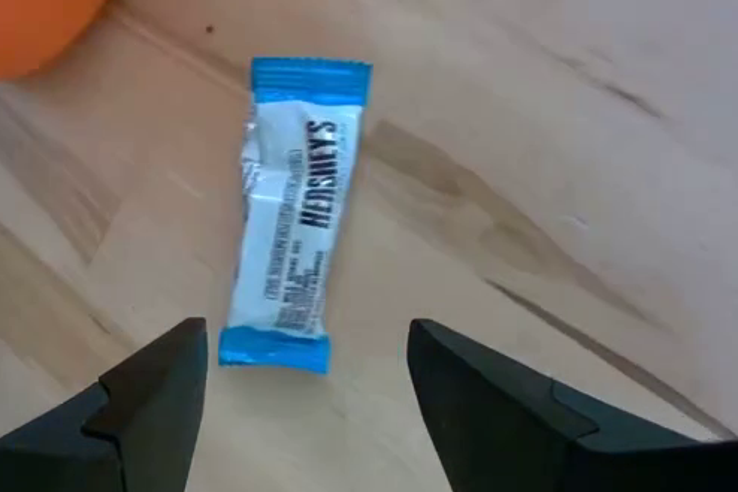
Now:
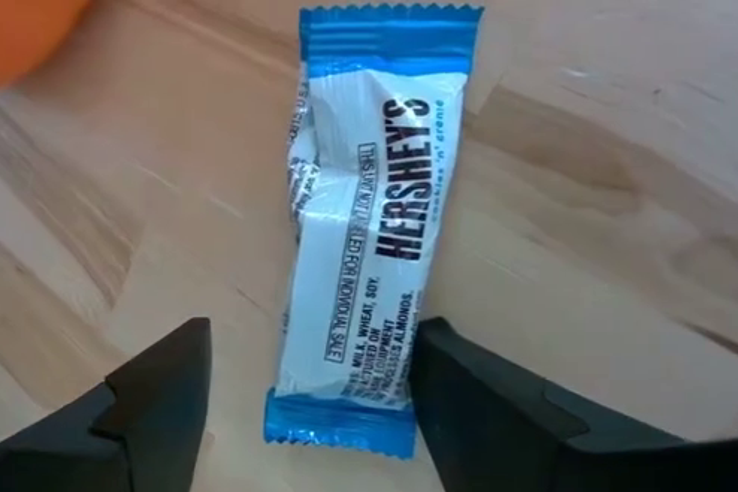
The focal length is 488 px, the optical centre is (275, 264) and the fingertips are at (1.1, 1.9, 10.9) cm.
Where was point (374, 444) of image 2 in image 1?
[297, 364]
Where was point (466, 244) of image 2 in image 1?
[359, 220]
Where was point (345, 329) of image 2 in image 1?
[278, 276]
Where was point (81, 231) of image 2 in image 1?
[64, 202]
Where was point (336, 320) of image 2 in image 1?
[272, 269]
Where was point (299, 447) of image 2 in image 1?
[243, 368]
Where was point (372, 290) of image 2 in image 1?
[297, 248]
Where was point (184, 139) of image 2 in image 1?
[158, 135]
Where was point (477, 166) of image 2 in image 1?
[366, 169]
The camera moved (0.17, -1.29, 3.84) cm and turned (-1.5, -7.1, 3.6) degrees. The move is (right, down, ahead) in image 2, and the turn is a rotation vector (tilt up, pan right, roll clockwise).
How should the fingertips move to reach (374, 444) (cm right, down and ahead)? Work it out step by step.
Same point in image 1: (297, 364)
Lens distortion: small
Without the rotation = (297, 364) rotated by (1.5, 7.1, -3.6) degrees = (364, 349)
Shift in y = 349 − 444 = -95 px
Pixels from centre = 349 − 264 = 85 px
Depth = (focal length × move down − pixels from centre × move ahead) ÷ shift = (488 × (-1.29) − 85 × 3.84) ÷ (-95) = (-629.52 − 326.4) ÷ (-95) = -955.92 ÷ (-95) = 10.1 cm
Right of the camera = (x − centre x) × depth ÷ focal length = (374 − 275) × 10.1 ÷ 488 = 2.0 cm
Down from the camera = (y − centre y) × depth ÷ focal length = (444 − 264) × 10.1 ÷ 488 = 3.7 cm
Offset = (right, down, depth) − fingertips = (2.0, 3.7, 10.1) − (1.1, 1.9, 10.9) = (0.9, 1.8, -0.8) cm
If I closed now, would that point be between the fingertips? maybe
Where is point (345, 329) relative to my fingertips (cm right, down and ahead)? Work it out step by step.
Same point in image 1: (278, 276)
Lens distortion: small
Without the rotation = (278, 276) rotated by (1.5, 7.1, -3.6) degrees = (339, 261)
Shift in y = 261 − 329 = -68 px
Pixels from centre = 261 − 264 = -3 px
Depth = (focal length × move down − pixels from centre × move ahead) ÷ shift = (488 × (-1.29) − (-3) × 3.84) ÷ (-68) = (-629.52 − (-11.52)) ÷ (-68) = -618 ÷ (-68) = 9.1 cm
Right of the camera = (x − centre x) × depth ÷ focal length = (345 − 275) × 9.1 ÷ 488 = 1.3 cm
Down from the camera = (y − centre y) × depth ÷ focal length = (329 − 264) × 9.1 ÷ 488 = 1.2 cm
Offset = (right, down, depth) − fingertips = (1.3, 1.2, 9.1) − (1.1, 1.9, 10.9) = (0.2, -0.7, -1.8) cm
If I closed now, would that point be between the fingertips? maybe
